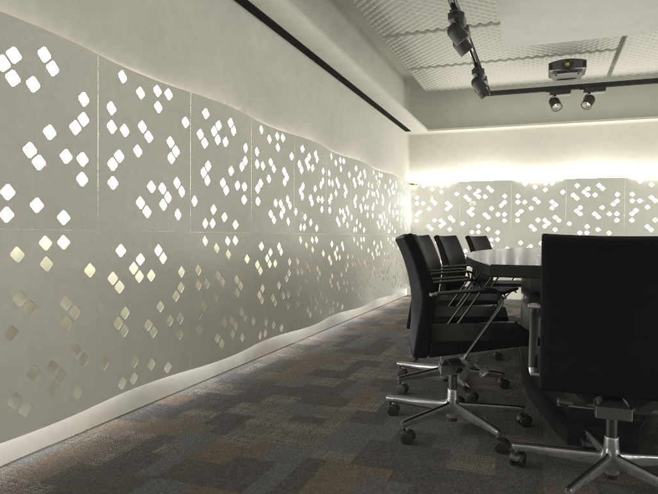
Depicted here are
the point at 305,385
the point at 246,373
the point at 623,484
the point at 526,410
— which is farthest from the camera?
the point at 246,373

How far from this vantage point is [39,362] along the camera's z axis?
1885 millimetres

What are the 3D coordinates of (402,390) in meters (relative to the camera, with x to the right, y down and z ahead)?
(0.35, 0.67, 2.69)

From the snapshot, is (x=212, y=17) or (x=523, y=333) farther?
(x=212, y=17)

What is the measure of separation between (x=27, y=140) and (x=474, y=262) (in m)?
1.65

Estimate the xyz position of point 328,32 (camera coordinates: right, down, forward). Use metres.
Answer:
(-0.01, -1.69, 4.53)

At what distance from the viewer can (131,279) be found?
2.30 meters

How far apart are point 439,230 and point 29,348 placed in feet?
18.6

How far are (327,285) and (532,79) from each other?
371cm

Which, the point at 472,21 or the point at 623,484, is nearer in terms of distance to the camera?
the point at 623,484

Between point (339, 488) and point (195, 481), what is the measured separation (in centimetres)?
44

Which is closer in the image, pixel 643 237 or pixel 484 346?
pixel 643 237

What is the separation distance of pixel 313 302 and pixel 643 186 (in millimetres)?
4268

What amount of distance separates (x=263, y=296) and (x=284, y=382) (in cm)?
66

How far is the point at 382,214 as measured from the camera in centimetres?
588

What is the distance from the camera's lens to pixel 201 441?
2069mm

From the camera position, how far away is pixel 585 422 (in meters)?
2.05

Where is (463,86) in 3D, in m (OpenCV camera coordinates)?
(1.57, -1.87, 6.67)

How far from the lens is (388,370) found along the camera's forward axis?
3.18 metres

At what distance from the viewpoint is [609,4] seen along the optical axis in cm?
346

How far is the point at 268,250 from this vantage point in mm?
3436

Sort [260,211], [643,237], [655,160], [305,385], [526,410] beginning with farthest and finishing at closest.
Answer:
[655,160]
[260,211]
[305,385]
[526,410]
[643,237]

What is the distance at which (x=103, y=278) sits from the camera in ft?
7.10
